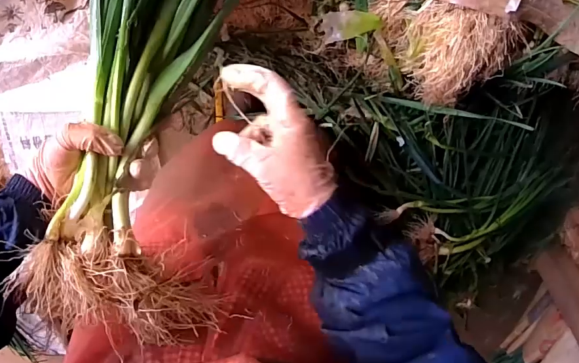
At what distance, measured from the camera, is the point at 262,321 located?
397 mm

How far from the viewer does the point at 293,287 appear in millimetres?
449

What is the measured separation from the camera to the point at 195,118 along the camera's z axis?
1078mm

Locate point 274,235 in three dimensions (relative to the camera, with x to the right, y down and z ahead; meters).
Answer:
(-0.017, 0.068, 0.505)

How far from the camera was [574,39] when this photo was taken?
1.589ft

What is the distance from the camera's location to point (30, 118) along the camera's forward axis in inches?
43.18

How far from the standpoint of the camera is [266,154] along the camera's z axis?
0.326 metres

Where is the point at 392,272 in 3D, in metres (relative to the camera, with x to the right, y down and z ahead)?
(0.084, 0.075, 0.313)

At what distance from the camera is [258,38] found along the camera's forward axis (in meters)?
0.689

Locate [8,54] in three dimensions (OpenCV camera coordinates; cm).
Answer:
(-38.2, -16.0, 43.3)

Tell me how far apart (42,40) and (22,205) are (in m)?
0.303

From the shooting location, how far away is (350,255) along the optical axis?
12.58 inches

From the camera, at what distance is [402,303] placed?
320 mm
